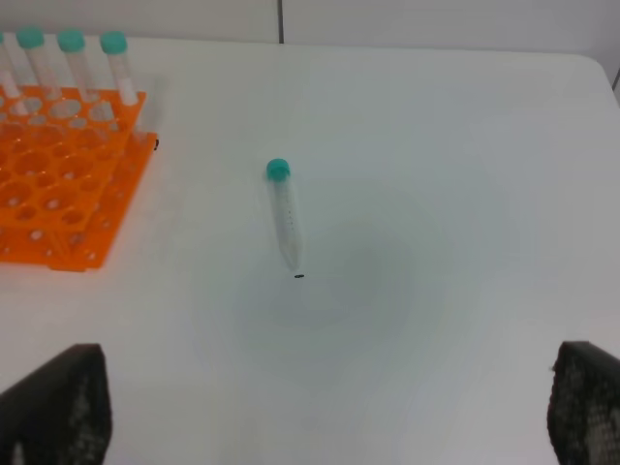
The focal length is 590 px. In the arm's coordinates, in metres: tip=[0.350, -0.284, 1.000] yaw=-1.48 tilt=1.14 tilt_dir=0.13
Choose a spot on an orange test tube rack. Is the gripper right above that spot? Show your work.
Orange test tube rack: pixel (58, 184)
Going straight down, the gripper lands: below the image
Offset right in the image ~ -0.205 m
Offset up in the image ~ 0.289 m
Image right, in the arm's axes = (cos(yaw), sin(yaw)) = (cos(-1.48), sin(-1.48)) = (0.091, -0.996)
Image up, in the arm's axes = (-sin(yaw), cos(yaw)) = (0.996, 0.091)
Move = offset right * image right + offset up * image up = -0.205 * (0.091, -0.996) + 0.289 * (0.996, 0.091) = (0.269, 0.230) m
New position = tip + move = (0.350, -0.284) + (0.269, 0.230) = (0.619, -0.054) m
Length of the move = sqrt(0.269**2 + 0.230**2) = 0.354 m
Lined up (within 0.02 m)? 0.354 >= 0.02, so no
